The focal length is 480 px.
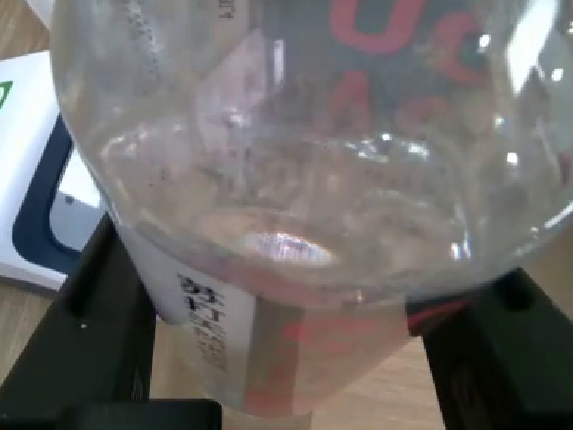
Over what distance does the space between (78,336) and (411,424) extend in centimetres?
42.1

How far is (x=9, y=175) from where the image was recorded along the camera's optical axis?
0.17 meters

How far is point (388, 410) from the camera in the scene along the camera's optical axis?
0.45 meters

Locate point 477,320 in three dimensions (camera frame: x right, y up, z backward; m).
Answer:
(0.031, -0.017, -0.082)

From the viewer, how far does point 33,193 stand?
177 mm

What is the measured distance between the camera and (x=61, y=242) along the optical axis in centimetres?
18.6

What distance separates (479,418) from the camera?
8.2 cm

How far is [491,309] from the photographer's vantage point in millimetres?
83

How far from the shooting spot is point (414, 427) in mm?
435

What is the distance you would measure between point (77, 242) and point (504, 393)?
0.17 meters

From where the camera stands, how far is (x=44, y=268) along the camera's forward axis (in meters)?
0.18

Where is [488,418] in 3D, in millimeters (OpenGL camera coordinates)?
(31, -31, -79)

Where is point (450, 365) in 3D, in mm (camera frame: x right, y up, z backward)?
(29, -27, -91)

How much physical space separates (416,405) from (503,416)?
1.295 feet

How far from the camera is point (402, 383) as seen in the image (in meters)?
0.45
